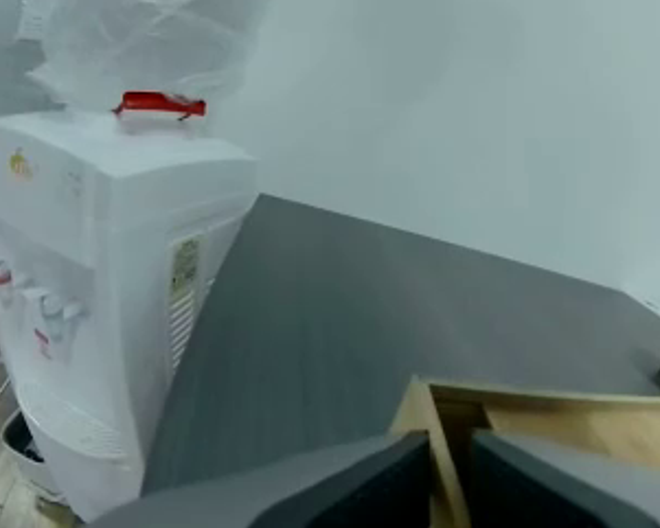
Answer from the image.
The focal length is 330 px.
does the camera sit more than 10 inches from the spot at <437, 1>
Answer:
yes
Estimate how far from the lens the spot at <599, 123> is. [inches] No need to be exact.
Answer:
23 inches
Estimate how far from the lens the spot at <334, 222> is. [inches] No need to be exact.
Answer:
23 inches
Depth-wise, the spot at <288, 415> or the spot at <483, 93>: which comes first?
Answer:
the spot at <288, 415>
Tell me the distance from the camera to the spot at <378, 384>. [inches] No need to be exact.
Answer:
10 inches
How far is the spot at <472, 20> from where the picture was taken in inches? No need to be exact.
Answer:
20 inches
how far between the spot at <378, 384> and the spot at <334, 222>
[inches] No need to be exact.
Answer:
15 inches
